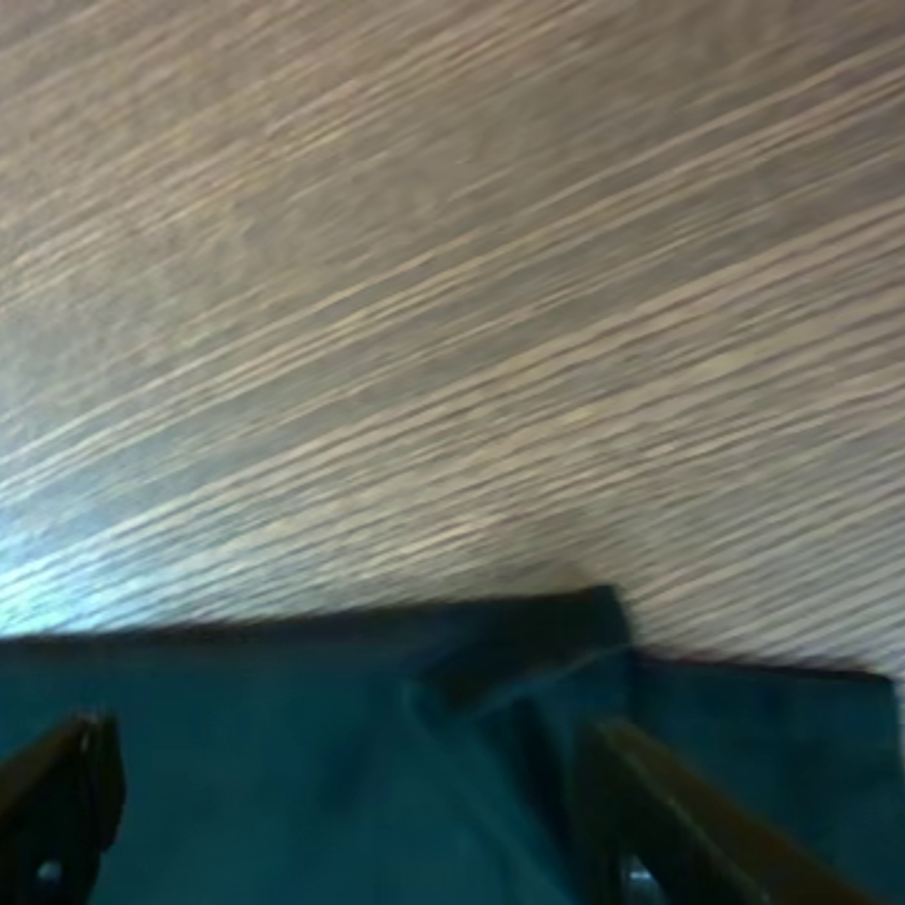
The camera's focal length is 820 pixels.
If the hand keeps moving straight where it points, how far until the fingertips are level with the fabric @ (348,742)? ~5.0 centimetres.
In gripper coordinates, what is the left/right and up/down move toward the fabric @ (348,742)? 0.1 centimetres right; 4.8 centimetres down.
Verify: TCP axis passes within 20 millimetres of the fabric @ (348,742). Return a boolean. False
